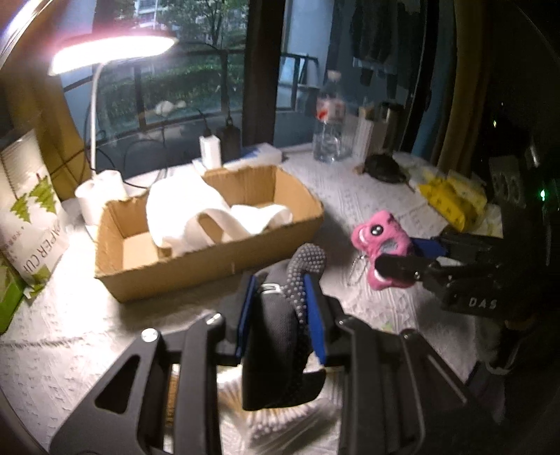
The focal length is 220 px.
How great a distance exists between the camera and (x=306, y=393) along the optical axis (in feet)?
0.30

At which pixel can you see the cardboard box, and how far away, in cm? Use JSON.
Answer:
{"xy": [167, 277], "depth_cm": 19.0}

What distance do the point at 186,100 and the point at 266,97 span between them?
8.02 inches

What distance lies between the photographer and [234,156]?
0.41 meters

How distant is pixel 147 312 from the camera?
0.19 metres

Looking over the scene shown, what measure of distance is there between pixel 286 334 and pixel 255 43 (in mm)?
571

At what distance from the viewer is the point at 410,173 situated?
1.564 ft

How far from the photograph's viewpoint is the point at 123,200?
232mm

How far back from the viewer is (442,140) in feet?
2.18

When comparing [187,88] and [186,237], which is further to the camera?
[187,88]

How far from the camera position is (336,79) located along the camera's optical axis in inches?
14.81

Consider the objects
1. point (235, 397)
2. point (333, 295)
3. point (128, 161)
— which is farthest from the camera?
point (128, 161)

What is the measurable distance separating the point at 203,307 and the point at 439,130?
3.373 ft

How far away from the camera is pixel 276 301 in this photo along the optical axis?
0.344 feet

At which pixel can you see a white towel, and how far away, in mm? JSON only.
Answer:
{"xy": [195, 216], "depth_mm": 188}

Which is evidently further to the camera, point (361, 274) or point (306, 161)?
point (306, 161)

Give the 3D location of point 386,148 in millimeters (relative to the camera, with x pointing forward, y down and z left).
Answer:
(556, -232, -326)

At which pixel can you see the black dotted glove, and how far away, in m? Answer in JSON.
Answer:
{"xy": [280, 324], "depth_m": 0.096}

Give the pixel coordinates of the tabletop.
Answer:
(69, 336)

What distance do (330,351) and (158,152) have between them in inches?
21.31

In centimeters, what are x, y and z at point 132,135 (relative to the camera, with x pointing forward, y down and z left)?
(38.7, -21.4, 34.3)
